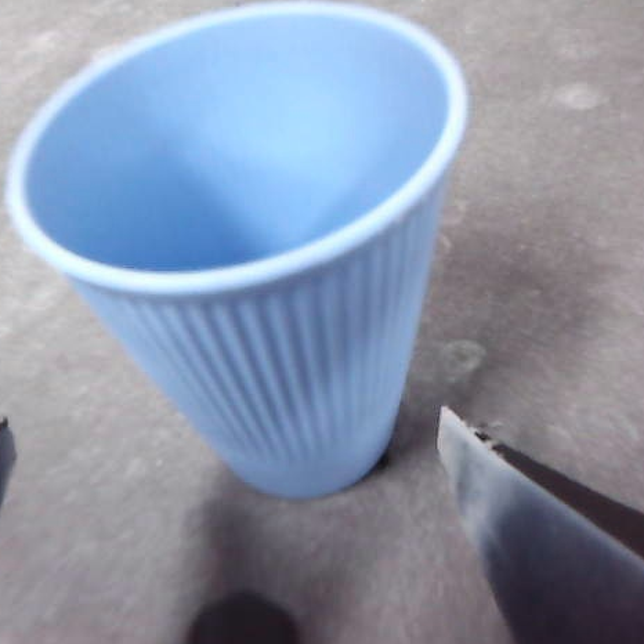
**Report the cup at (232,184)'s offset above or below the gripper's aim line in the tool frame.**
Up: 1.8 inches.

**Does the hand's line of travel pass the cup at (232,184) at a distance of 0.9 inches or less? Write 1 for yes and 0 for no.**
0

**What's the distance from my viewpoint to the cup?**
About 6.0 inches.

